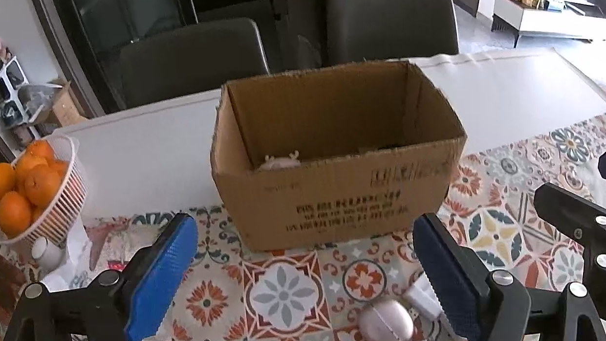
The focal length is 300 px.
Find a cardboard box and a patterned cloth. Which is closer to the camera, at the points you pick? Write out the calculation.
Cardboard box: at (380, 141), depth ≈ 42.9 cm
Patterned cloth: at (258, 338), depth ≈ 26.8 cm
Comparison: 26.8 < 42.9
Closer to the camera: patterned cloth
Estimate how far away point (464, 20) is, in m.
2.54
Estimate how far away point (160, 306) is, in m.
0.08
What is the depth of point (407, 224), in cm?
33.3
